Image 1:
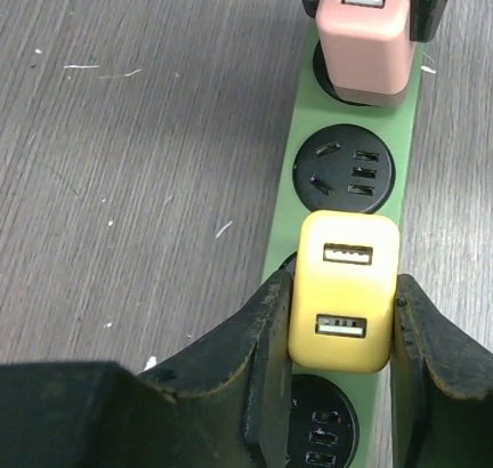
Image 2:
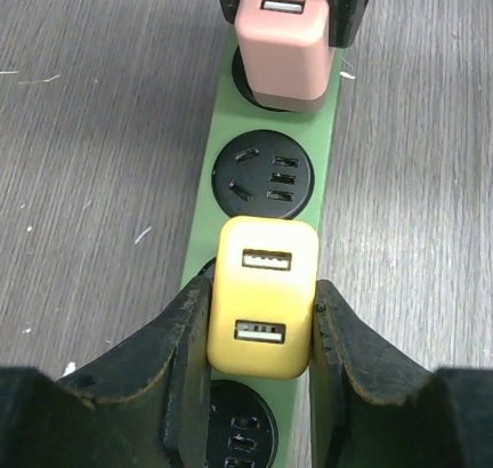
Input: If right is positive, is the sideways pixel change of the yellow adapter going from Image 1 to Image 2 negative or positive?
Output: Negative
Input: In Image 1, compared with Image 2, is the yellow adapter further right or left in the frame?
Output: Right
